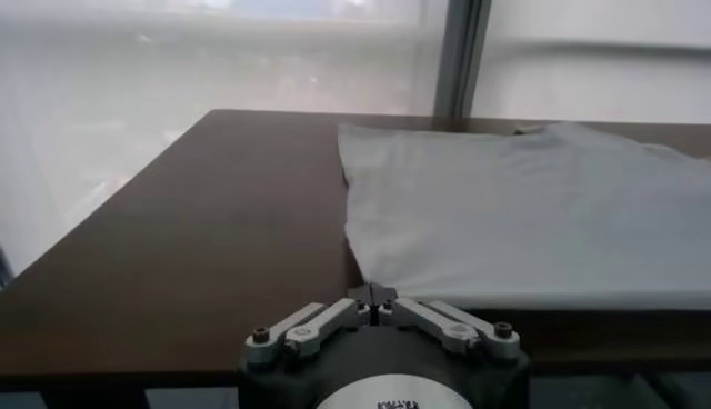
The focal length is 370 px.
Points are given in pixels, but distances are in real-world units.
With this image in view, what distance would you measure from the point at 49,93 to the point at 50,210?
333 millimetres

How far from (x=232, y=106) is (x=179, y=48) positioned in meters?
0.167

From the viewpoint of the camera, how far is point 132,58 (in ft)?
2.759

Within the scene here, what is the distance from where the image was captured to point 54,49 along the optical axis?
82.1cm

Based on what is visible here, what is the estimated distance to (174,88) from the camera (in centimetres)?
87.9

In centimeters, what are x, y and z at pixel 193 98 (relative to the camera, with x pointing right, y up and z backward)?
(-39.6, 27.4, -89.4)

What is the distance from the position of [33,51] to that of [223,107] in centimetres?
42.0

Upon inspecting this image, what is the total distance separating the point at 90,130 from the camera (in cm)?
91.2

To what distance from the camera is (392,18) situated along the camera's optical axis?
0.842 metres

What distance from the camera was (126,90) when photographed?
2.868ft

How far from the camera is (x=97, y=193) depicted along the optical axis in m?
0.994

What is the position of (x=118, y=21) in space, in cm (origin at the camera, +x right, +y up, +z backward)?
(-52.5, 41.7, -80.2)

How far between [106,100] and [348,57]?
59.7cm

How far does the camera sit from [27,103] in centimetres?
87.5

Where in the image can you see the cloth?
(522, 210)
